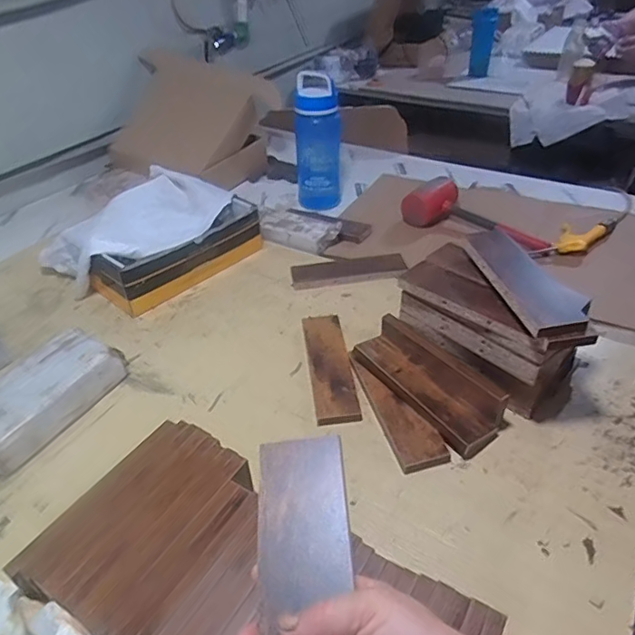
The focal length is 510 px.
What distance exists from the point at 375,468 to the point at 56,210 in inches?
43.45

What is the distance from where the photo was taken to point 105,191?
4.548ft

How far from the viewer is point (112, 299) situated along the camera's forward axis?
3.051 feet

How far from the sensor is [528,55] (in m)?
2.257

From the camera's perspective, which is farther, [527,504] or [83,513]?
[527,504]

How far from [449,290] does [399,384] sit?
0.142 meters

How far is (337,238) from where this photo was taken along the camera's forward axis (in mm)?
1087

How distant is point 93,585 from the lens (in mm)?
469

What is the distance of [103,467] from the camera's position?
0.656 m

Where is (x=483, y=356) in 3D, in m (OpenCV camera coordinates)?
(0.215, 0.050, 0.663)

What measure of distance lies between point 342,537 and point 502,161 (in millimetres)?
2192

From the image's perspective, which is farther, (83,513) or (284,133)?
(284,133)

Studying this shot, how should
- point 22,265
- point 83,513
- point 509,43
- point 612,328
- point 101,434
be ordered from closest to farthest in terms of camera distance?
1. point 83,513
2. point 101,434
3. point 612,328
4. point 22,265
5. point 509,43

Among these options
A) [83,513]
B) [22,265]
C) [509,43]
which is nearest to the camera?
[83,513]

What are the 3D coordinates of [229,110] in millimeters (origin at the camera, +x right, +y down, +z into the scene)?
(-234, -554, 1373)

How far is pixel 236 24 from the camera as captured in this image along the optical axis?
169.0 centimetres

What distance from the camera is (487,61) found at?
2121mm

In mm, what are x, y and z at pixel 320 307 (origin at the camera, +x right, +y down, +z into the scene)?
(6, -18, 890)

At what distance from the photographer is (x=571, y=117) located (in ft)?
5.662

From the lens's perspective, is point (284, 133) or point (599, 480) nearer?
point (599, 480)

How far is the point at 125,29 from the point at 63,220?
56.3 centimetres

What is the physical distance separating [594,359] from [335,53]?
1934mm

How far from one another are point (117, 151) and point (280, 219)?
581mm
